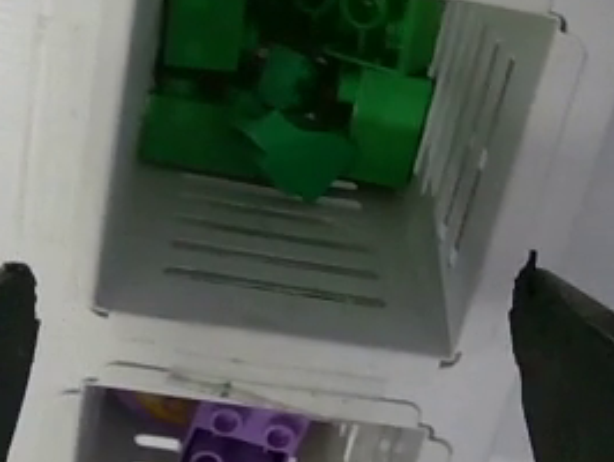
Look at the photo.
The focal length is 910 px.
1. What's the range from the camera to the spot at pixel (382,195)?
Approximately 25.5 centimeters.
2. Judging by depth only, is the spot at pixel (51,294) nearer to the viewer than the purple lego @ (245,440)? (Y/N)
Y
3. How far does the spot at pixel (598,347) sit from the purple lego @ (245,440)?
Approximately 17.2 centimeters.
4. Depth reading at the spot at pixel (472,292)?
It's 18.7 centimeters away.
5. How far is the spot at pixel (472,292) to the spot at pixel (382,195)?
Roughly 7.2 centimeters in a straight line.
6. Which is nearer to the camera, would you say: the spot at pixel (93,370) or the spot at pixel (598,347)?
The spot at pixel (598,347) is nearer the lens.
